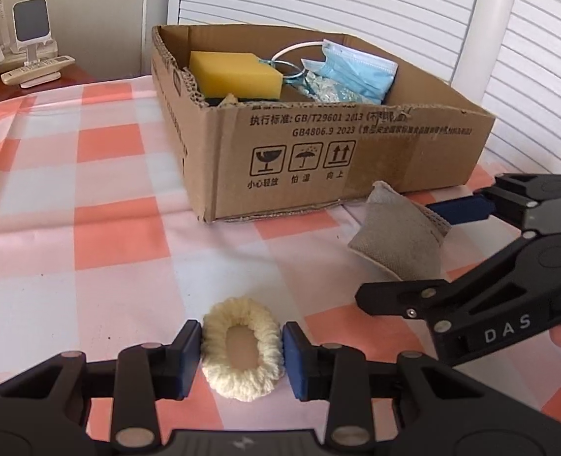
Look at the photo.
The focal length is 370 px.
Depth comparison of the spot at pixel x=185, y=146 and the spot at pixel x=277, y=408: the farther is the spot at pixel x=185, y=146.
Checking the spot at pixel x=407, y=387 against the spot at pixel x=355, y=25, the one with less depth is the spot at pixel x=407, y=387.
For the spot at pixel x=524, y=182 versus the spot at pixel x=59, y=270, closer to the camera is the spot at pixel x=59, y=270.
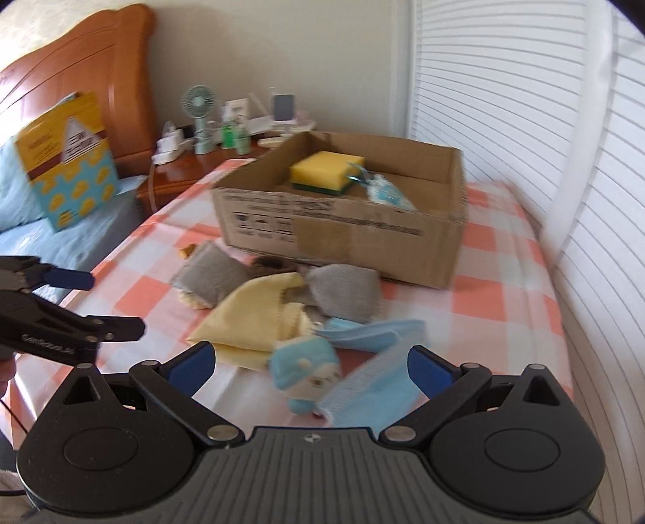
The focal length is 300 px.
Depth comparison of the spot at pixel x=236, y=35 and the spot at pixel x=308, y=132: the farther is the spot at pixel x=236, y=35.
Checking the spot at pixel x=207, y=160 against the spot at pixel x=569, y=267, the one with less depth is the spot at pixel x=569, y=267.
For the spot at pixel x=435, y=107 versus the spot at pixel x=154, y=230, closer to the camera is the spot at pixel x=154, y=230.
